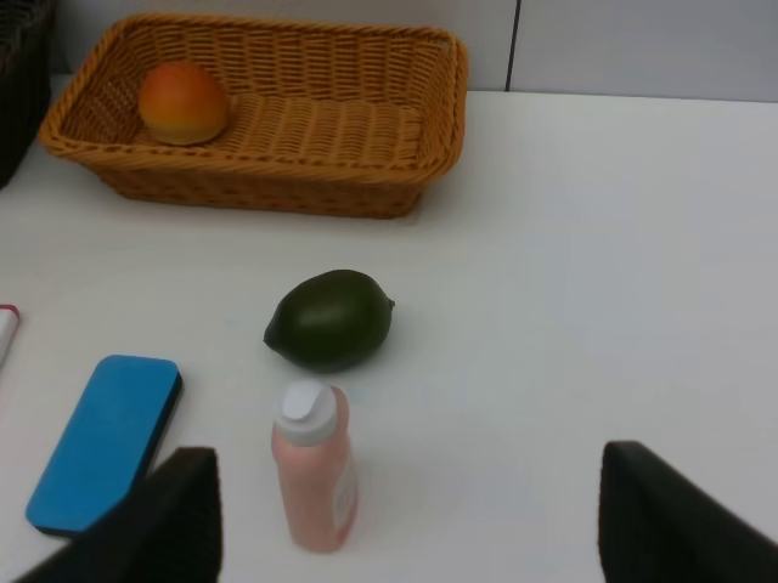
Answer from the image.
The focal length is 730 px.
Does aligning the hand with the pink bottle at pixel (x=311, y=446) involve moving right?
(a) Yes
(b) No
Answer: b
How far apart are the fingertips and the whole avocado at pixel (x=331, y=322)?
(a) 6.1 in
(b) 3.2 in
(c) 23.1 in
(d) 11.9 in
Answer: d
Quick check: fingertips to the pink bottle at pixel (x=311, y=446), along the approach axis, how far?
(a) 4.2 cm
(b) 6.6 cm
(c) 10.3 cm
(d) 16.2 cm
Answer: d
